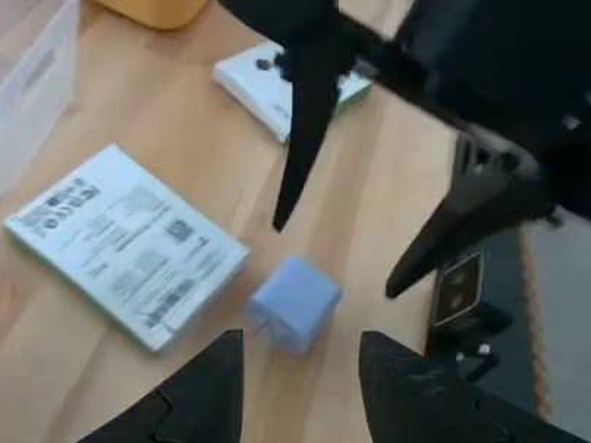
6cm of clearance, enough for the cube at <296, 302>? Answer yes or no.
Yes
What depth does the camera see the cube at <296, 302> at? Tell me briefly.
Relative to the camera, the cube at <296, 302> sits at a depth of 10.7in.
